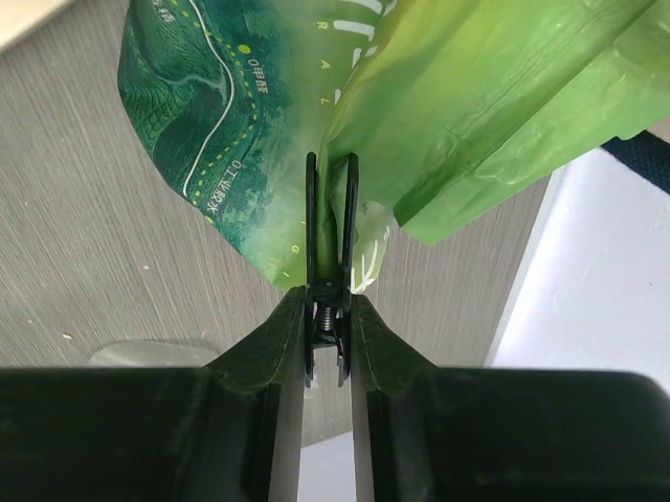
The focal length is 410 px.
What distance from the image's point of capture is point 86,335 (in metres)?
0.349

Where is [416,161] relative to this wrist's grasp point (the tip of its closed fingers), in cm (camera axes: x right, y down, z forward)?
(3.3, -5.2, 0.5)

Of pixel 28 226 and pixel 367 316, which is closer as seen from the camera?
pixel 367 316

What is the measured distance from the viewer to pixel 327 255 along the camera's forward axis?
13.8cm

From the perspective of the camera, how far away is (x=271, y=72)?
15.9 centimetres

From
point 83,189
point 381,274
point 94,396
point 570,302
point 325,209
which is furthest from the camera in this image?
point 570,302

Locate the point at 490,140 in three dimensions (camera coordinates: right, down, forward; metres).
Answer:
(0.055, -0.040, 0.147)

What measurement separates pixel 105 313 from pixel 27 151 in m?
0.146

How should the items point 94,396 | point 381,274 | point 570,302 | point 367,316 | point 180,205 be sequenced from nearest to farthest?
point 94,396
point 367,316
point 180,205
point 381,274
point 570,302

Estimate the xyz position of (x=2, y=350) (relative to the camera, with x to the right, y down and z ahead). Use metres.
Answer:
(-0.271, 0.082, 0.330)

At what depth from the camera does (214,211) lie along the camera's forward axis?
0.190 metres

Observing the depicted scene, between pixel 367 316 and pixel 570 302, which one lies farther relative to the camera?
pixel 570 302

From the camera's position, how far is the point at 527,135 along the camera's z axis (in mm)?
145

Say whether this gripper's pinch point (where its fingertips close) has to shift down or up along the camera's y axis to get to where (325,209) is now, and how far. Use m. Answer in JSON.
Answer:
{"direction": "up", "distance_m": 0.031}

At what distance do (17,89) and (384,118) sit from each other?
9.03 inches

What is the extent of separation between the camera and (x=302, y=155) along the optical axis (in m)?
0.170

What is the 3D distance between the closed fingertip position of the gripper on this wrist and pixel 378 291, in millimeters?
304

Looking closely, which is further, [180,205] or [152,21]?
[180,205]

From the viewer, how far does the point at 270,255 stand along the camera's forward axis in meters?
0.195

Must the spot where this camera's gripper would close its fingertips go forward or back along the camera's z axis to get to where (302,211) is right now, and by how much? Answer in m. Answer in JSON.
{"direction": "forward", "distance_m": 0.032}

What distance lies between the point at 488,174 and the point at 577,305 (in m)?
0.422

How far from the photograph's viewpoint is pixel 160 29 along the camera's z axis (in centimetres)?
16.5

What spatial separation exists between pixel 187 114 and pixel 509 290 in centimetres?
47.4

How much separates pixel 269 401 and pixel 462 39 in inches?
4.70

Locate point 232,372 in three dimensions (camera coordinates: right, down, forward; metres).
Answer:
(-0.019, 0.022, 0.074)

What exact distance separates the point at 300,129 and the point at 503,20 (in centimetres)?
8.1

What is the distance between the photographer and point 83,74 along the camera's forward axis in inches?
9.55
